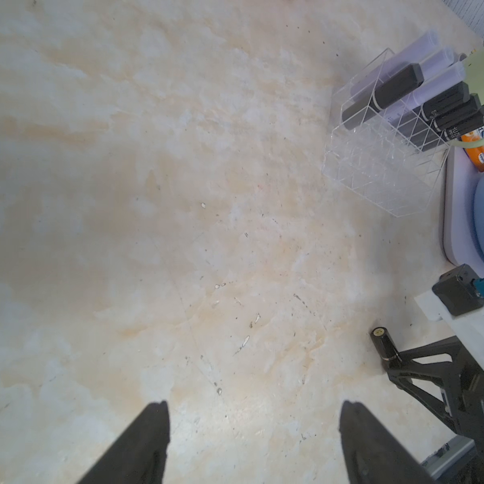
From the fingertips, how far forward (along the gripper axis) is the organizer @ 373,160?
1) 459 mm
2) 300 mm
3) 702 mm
2)

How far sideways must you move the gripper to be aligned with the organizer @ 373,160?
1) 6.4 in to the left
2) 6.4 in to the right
2)

